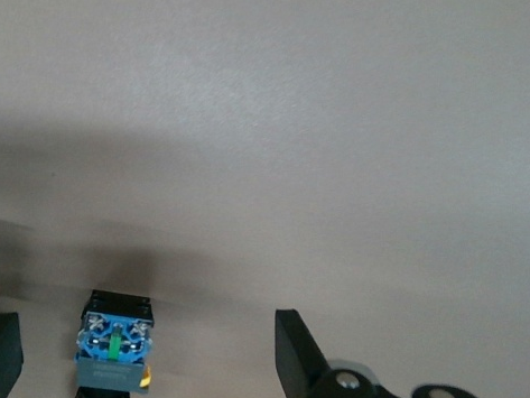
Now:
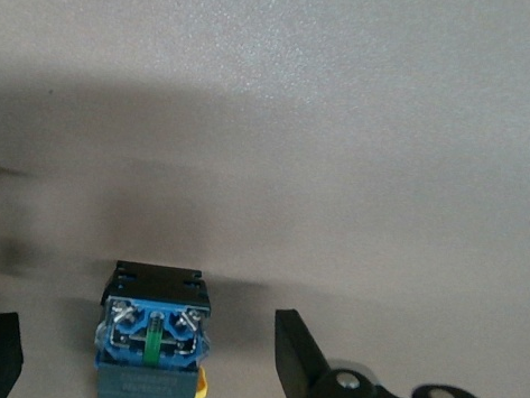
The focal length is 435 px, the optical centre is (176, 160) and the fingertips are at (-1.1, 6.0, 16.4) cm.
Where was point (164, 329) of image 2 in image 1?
[122, 334]
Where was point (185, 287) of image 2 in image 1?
[138, 308]
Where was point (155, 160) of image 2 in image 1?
[121, 221]
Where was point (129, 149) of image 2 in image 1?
[104, 213]
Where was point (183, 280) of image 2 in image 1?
[136, 303]
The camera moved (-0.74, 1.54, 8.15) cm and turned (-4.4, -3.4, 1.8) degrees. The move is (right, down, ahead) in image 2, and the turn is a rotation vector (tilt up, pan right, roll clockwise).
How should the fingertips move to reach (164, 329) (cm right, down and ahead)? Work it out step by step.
Same point in image 1: (122, 334)
Lens distortion: small
With the camera's turn undone = (122, 334) rotated by (4.4, 3.4, -1.8) degrees = (154, 297)
Disparity in y = 297 - 329 = -32 px
Pixels from centre = 297 - 160 = 137 px
Depth = (focal length · move down - pixels from centre · move ahead) / disparity = (435 · 1.54 - 137 · 8.15) / (-32) = (669.9 - 1116.55) / (-32) = -446.65 / (-32) = 14.0 cm
Right of the camera = (x - centre x) · depth / focal length = (164 - 176) · 14.0 / 435 = -0.4 cm
Down from the camera = (y - centre y) · depth / focal length = (329 - 160) · 14.0 / 435 = 5.4 cm
Offset = (right, down, depth) - fingertips = (-0.4, 5.4, 14.0) - (-1.1, 6.0, 16.4) = (0.7, -0.6, -2.4) cm
Is that point where the fingertips would close? yes
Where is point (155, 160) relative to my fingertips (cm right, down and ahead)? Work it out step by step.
Same point in image 1: (121, 221)
Lens distortion: small
With the camera's turn undone = (121, 221) rotated by (4.4, 3.4, -1.8) degrees = (149, 188)
Disparity in y = 188 - 160 = 28 px
Pixels from centre = 188 - 160 = 28 px
Depth = (focal length · move down - pixels from centre · move ahead) / disparity = (435 · 1.54 - 28 · 8.15) / 28 = (669.9 - 228.2) / 28 = 441.7 / 28 = 15.8 cm
Right of the camera = (x - centre x) · depth / focal length = (155 - 176) · 15.8 / 435 = -0.8 cm
Down from the camera = (y - centre y) · depth / focal length = (160 - 160) · 15.8 / 435 = 0.0 cm
Offset = (right, down, depth) - fingertips = (-0.8, 0.0, 15.8) - (-1.1, 6.0, 16.4) = (0.3, -6.0, -0.6) cm
Is that point where the fingertips would close? no
